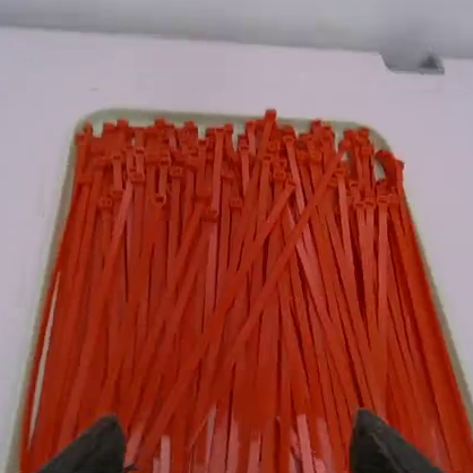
| required lateral move for the tray located at [43, 287] | Left. |
| forward distance from the fingertips along the approach axis to the tray located at [43, 287] | 17.1 centimetres. |
